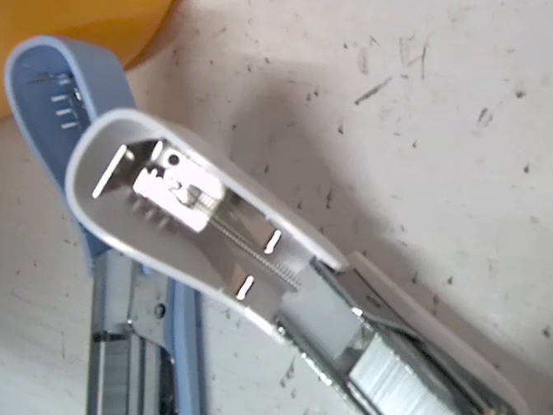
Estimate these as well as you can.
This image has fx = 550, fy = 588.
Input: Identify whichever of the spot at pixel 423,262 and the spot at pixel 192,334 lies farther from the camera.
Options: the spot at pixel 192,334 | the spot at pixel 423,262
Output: the spot at pixel 192,334
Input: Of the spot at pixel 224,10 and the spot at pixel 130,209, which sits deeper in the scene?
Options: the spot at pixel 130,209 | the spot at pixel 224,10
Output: the spot at pixel 224,10
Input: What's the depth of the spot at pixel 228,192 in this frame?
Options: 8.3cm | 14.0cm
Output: 14.0cm
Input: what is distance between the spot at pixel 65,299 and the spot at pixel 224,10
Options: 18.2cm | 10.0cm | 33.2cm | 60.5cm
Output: 10.0cm
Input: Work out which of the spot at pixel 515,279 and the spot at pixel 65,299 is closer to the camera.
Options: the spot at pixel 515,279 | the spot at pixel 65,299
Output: the spot at pixel 515,279
